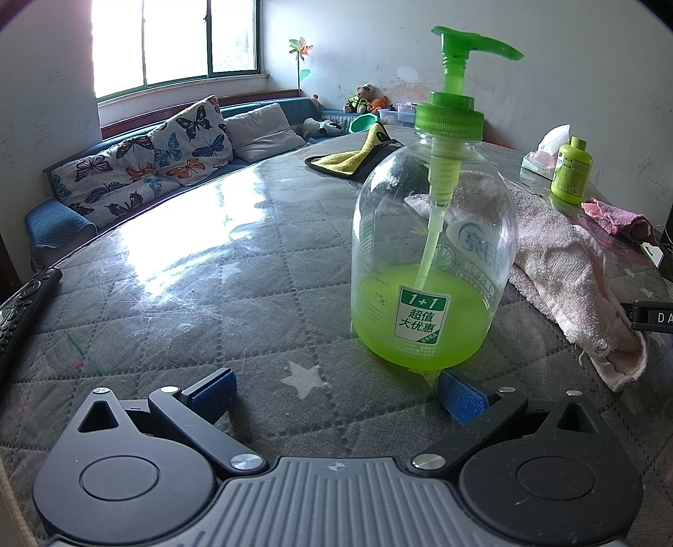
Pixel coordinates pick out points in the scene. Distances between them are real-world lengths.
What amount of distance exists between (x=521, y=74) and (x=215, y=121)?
7.143 feet

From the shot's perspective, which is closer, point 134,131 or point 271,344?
point 271,344

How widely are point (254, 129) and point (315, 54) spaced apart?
49.43 inches

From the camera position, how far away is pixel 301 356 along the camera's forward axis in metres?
0.174

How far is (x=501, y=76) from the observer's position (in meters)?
1.681

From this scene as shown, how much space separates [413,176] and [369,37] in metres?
2.853

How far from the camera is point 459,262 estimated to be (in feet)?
0.407

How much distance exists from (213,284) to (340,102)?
2.906 metres

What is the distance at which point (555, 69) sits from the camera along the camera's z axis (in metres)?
1.384

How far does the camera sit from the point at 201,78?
2165 mm

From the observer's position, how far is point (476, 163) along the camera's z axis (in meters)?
0.120

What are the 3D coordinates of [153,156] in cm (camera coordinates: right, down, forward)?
(-99.9, -74.4, 135.0)

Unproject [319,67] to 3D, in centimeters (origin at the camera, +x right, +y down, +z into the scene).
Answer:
(-18.3, -212.6, 236.2)

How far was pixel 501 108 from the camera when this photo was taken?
1839 millimetres

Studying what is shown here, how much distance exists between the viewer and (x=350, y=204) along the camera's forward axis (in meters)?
0.350

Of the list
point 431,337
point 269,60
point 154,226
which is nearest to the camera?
point 431,337

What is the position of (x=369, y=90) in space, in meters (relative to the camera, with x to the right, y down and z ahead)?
(0.265, -1.759, 2.276)

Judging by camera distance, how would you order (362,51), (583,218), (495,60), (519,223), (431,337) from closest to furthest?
(431,337) < (519,223) < (583,218) < (495,60) < (362,51)

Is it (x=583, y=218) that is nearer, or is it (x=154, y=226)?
(x=154, y=226)

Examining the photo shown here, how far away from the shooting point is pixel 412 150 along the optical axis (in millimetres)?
125

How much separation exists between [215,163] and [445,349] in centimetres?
189.0

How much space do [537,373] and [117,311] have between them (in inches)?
11.74

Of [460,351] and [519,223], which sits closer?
[460,351]
